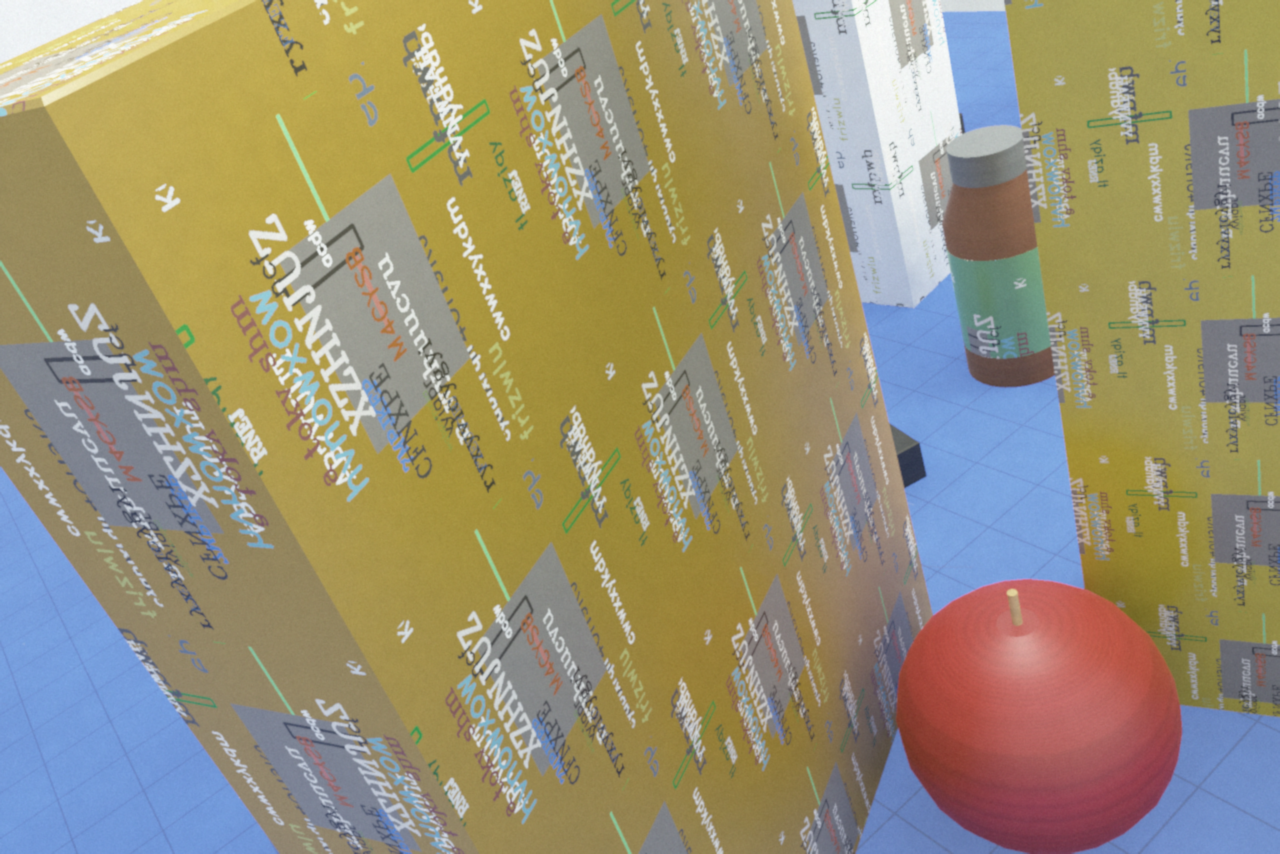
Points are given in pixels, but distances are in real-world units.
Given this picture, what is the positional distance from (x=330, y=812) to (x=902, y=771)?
20.4 centimetres

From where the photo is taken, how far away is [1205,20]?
0.746 ft

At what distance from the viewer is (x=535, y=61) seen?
19.3 centimetres

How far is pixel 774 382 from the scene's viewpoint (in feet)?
0.910

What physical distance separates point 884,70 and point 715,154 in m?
0.307

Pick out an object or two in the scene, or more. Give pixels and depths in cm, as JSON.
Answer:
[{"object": "bottle", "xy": [996, 259], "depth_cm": 46.2}]

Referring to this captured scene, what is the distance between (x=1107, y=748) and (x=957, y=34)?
30.24 inches

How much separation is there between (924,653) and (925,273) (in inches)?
12.34

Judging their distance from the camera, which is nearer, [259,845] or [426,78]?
[426,78]

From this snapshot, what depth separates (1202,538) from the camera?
0.978 ft

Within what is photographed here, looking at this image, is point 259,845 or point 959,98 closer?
point 259,845

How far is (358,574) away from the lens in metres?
0.157

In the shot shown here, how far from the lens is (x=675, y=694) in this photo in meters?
0.235

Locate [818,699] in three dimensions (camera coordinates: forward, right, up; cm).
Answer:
(30.2, 4.7, -7.2)

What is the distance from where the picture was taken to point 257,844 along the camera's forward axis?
1.320 ft

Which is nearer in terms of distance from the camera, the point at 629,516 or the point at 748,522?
the point at 629,516

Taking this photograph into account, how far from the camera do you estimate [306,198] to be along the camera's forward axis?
14.9 cm

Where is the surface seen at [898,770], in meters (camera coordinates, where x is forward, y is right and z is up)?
(0.347, 0.078, -0.103)
